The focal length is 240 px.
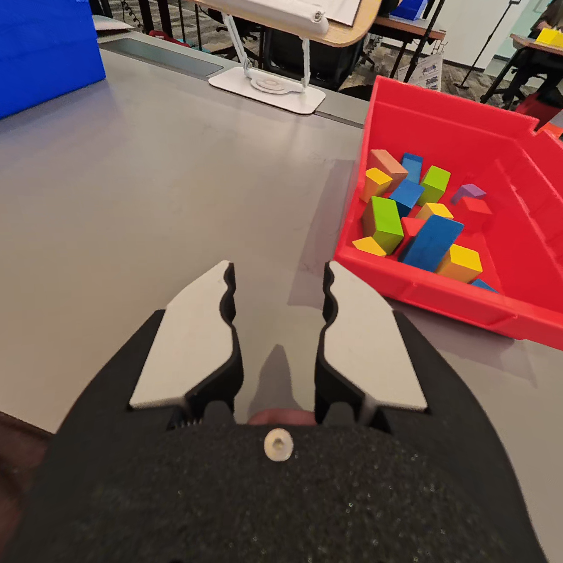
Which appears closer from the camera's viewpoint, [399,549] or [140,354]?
[399,549]

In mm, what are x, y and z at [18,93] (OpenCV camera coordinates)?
(-341, -244, 306)

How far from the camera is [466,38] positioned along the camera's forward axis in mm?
4317

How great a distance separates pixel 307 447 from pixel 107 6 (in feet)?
4.861

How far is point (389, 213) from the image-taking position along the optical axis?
256mm

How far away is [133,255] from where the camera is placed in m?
0.214

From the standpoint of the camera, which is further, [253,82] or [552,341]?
[253,82]

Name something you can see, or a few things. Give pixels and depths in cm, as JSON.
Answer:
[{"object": "white stand", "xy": [268, 86], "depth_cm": 49.5}, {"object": "green block", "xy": [385, 222], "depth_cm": 24.5}, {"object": "long blue block", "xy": [432, 242], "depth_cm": 22.3}, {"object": "red bin", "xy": [456, 298], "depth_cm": 17.8}, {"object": "grey table", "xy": [152, 198], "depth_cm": 26.2}]

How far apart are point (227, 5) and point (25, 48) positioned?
0.926 ft

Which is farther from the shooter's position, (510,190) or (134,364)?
(510,190)

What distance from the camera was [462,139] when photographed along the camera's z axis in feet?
1.087

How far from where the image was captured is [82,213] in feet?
0.769

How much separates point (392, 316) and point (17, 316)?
0.800 ft

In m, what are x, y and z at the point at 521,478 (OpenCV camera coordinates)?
(0.160, 0.132, 0.157)

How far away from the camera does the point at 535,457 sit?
0.166 m

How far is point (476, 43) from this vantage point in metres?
4.334

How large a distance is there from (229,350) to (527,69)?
4886mm

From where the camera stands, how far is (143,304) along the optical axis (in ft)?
0.620
